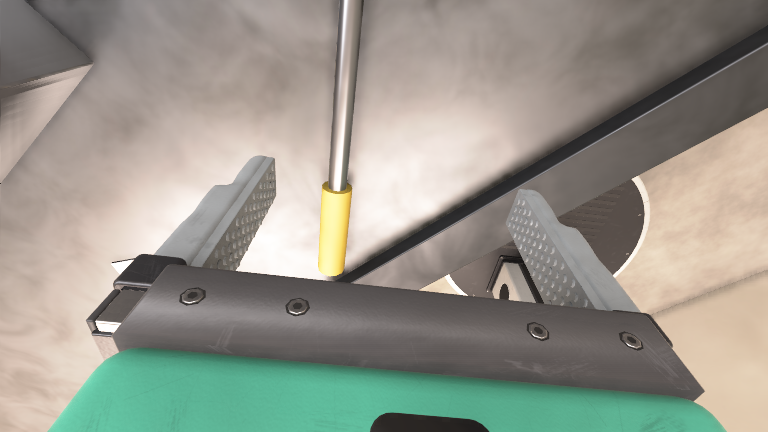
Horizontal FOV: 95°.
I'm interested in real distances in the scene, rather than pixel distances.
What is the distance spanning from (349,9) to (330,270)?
215 millimetres

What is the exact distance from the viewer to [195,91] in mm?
271

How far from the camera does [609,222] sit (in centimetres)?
94.6

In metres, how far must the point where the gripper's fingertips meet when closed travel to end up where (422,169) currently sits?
0.146

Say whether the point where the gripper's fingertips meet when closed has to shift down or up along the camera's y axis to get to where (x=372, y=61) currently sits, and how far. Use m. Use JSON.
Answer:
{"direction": "up", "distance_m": 0.102}

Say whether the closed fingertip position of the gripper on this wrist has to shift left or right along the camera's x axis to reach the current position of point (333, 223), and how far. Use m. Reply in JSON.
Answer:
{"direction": "left", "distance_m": 0.050}

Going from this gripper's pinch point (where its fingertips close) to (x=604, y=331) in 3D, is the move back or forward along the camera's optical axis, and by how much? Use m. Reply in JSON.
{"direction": "back", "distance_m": 0.088}

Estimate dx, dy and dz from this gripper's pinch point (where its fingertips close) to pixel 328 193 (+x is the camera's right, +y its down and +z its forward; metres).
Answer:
(-0.052, -0.007, 0.127)

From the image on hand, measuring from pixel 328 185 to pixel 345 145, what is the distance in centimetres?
4.1

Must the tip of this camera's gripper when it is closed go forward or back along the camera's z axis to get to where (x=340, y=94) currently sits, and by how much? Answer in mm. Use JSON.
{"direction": "forward", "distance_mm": 89}

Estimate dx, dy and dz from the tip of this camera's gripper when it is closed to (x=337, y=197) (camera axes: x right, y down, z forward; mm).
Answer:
(-44, -4, 128)

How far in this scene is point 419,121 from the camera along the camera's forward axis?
0.282 meters

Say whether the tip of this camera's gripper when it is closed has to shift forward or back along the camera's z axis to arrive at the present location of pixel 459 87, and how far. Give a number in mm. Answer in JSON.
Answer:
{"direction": "forward", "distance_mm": 103}

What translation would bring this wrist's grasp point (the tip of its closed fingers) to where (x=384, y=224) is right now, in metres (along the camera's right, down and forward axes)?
(-0.005, 0.019, 0.173)

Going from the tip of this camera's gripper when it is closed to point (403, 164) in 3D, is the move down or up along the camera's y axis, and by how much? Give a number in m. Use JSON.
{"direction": "up", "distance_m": 0.033}

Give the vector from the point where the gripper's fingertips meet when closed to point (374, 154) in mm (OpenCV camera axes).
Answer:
(-14, -41, 134)

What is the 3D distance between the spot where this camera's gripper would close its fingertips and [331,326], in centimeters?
10.3

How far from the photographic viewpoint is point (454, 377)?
64 mm

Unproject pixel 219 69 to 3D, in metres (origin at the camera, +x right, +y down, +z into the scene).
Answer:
(-0.123, -0.109, 0.262)
